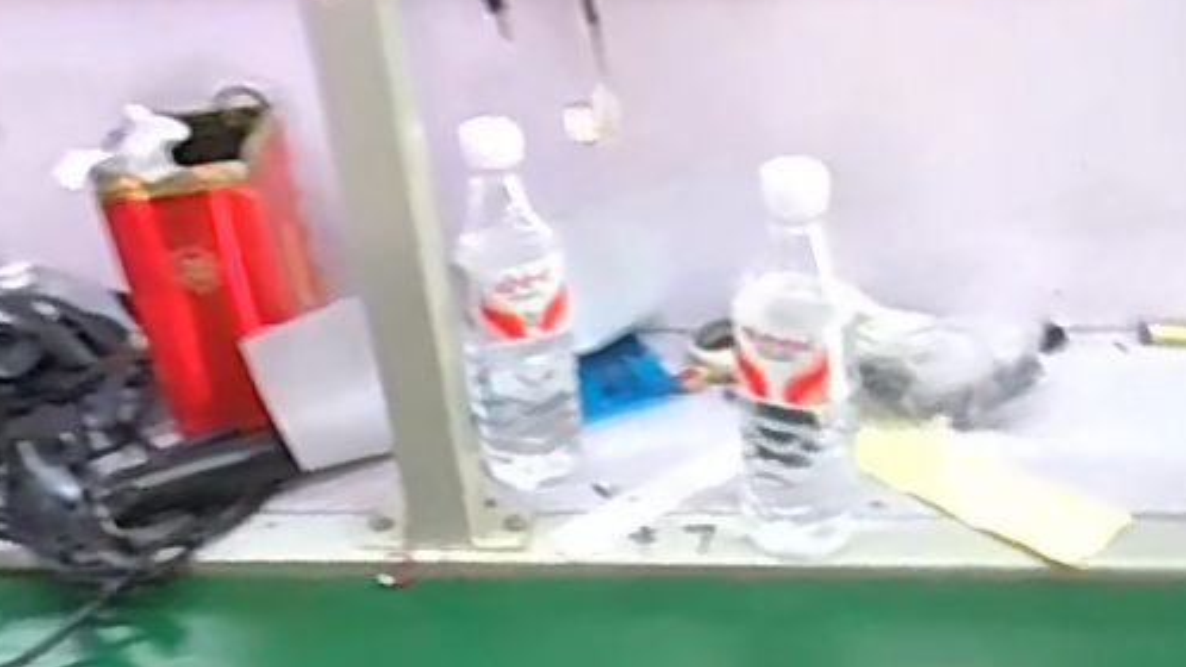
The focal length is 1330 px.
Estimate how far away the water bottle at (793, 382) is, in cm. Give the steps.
Edge pixels: (783, 155), (806, 560)
True span ~ 22.4 cm
Span in the image = sqrt((806 - 783)**2 + (560 - 155)**2) = 406 px
Depth = focal length * true span / span in the image = 1330 * 22.4 / 406 = 73.4 cm
